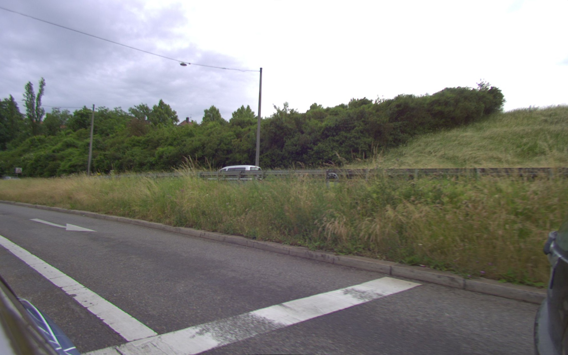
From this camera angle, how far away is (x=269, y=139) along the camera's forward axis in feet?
99.4

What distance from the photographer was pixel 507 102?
3004cm

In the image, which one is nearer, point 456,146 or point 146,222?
point 146,222

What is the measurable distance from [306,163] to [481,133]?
589 inches

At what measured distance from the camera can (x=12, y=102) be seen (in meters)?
76.6

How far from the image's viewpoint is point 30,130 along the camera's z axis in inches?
2777

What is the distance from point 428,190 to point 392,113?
2366 centimetres

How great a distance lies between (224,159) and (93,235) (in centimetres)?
2501

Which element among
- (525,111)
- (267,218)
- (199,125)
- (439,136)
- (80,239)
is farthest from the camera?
(199,125)

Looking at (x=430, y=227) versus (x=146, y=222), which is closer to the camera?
(x=430, y=227)

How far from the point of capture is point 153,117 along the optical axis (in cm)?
7030

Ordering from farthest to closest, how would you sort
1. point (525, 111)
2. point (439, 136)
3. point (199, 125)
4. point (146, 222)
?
point (199, 125), point (525, 111), point (439, 136), point (146, 222)

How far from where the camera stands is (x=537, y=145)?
803 inches

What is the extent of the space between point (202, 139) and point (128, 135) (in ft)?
81.9

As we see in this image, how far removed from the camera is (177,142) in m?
43.2

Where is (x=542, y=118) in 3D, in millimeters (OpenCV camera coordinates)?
(22157, -4764, 24862)

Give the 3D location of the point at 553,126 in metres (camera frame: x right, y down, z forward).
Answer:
(20.16, -3.55, 21.72)

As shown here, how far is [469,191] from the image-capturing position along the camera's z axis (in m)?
5.81

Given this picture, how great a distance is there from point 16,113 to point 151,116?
3989cm

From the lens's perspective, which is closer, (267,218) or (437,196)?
(437,196)

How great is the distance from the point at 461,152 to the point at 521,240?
20.9m

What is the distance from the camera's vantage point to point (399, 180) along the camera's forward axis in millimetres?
7090

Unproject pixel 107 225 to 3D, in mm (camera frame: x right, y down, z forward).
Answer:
(-6014, 1659, 10327)
